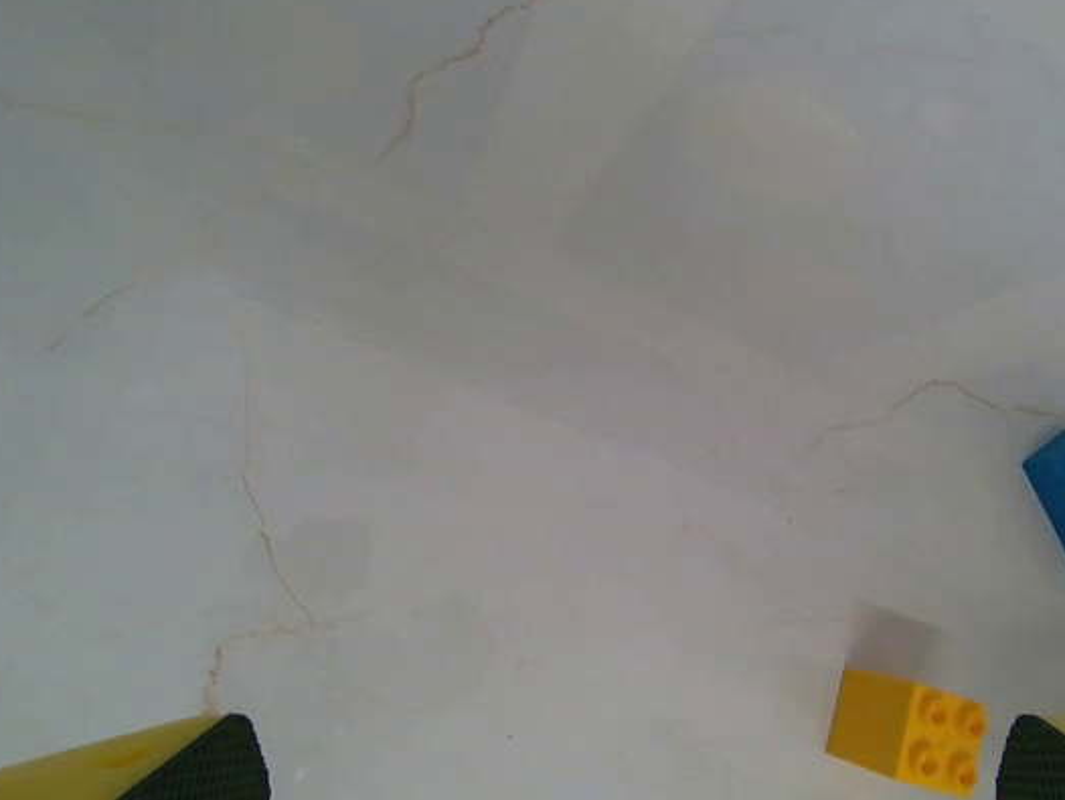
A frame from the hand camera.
will need to grip the orange brick, how wide is it

About 3.1 centimeters.

Guess the length of the orange brick.

About 4.8 centimeters.

camera to the orange brick distance pls

About 25.3 centimeters.

